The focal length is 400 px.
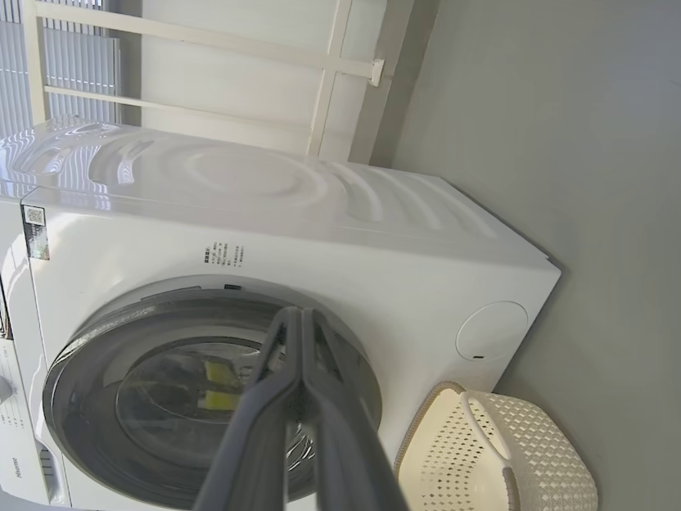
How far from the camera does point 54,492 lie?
62.5cm

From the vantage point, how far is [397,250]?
497 mm

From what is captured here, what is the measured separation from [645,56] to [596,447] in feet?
1.544

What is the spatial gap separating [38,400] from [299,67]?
995 mm

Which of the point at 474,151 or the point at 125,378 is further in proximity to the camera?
the point at 474,151

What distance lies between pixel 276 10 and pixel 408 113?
0.454 metres

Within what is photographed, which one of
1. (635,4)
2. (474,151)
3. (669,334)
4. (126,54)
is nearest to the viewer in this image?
(669,334)

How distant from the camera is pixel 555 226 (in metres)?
0.617

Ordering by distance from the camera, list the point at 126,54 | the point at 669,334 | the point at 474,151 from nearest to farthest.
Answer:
the point at 669,334
the point at 474,151
the point at 126,54

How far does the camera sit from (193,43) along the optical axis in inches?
40.76

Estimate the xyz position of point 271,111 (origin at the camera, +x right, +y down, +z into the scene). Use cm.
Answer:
(-20.0, -42.0, 115.1)

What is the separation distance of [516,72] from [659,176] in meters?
0.341

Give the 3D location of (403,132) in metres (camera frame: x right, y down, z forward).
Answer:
(0.175, -0.342, 1.140)

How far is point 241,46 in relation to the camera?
1006mm

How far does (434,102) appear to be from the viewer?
3.257ft

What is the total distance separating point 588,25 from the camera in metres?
0.588

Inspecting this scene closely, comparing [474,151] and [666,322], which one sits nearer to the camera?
[666,322]

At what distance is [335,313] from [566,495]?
1.044 feet

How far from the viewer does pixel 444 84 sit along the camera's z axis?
0.947 metres

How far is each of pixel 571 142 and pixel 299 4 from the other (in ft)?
2.690

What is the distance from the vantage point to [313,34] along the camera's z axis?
43.46 inches

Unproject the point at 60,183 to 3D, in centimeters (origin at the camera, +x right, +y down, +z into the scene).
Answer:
(-34.0, -8.8, 44.8)

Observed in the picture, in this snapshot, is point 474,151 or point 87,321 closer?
point 87,321
